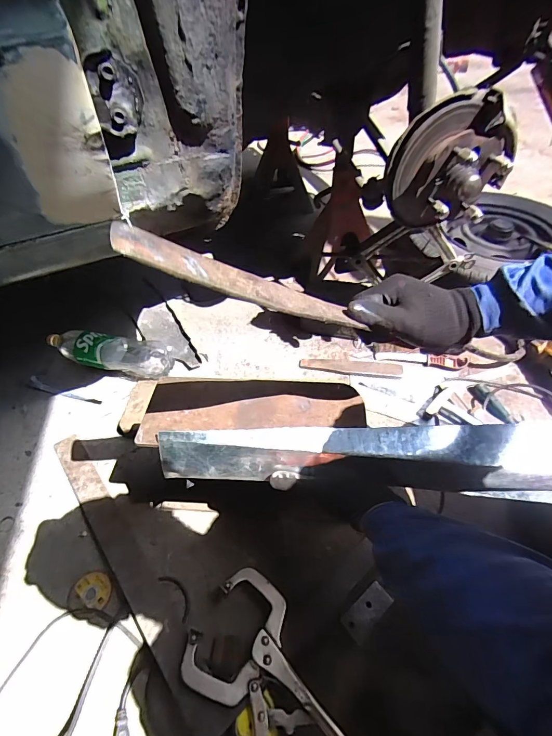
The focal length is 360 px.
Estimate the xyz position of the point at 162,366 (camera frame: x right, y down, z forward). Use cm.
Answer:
(-27.9, -0.3, 88.6)

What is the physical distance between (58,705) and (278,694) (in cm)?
31.8

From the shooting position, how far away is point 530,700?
0.668ft

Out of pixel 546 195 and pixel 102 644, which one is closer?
pixel 102 644

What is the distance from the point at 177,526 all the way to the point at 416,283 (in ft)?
1.910

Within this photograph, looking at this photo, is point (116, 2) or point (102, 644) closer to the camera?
point (116, 2)

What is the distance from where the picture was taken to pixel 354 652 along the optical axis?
0.519 meters

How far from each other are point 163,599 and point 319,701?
272 millimetres

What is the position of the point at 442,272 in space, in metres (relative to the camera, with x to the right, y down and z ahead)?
(0.396, -0.229, 0.861)

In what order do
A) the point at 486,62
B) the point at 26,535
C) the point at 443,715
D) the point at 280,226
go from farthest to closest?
the point at 280,226, the point at 486,62, the point at 26,535, the point at 443,715

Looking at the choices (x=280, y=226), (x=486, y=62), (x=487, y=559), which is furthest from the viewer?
(x=280, y=226)

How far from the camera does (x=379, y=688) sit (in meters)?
0.483

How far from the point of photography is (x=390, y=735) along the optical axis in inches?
17.49

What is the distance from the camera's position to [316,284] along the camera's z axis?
1044 millimetres

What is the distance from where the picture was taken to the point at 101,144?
0.375 meters

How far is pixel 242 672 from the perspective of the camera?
0.492 m

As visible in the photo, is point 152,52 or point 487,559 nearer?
point 487,559

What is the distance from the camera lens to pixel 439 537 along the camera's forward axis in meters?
0.348

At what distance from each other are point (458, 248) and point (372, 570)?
92.1 cm

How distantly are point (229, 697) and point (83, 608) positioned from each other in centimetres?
27.9

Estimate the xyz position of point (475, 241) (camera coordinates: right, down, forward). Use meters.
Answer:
(0.604, -0.383, 1.092)

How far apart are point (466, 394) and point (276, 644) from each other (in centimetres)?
65.7

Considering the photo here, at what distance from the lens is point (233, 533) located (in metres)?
0.658
